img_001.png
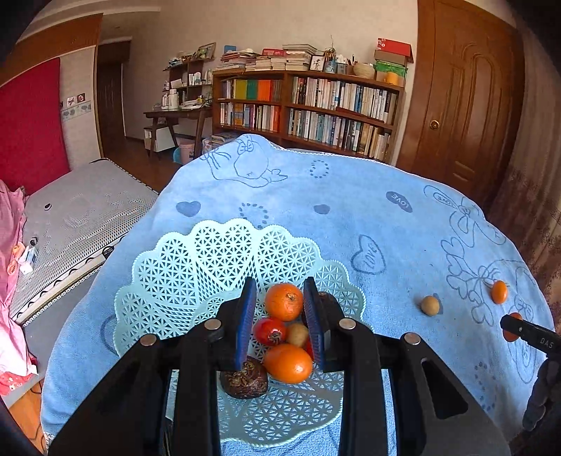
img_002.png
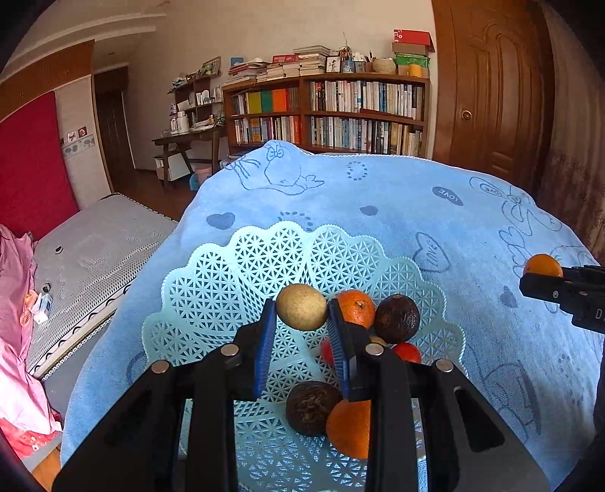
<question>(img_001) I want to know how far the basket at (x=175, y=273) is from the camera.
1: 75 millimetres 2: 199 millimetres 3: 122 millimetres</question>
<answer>2</answer>
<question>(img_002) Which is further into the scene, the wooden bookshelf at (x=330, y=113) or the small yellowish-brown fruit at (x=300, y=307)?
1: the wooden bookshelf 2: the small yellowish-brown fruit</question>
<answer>1</answer>
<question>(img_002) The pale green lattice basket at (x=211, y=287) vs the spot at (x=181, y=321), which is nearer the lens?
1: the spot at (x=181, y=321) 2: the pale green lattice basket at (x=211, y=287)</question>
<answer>1</answer>
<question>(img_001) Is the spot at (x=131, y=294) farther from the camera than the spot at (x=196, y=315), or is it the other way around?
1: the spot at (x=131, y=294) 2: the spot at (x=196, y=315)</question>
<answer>2</answer>
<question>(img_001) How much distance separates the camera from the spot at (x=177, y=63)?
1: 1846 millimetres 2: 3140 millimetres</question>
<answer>1</answer>
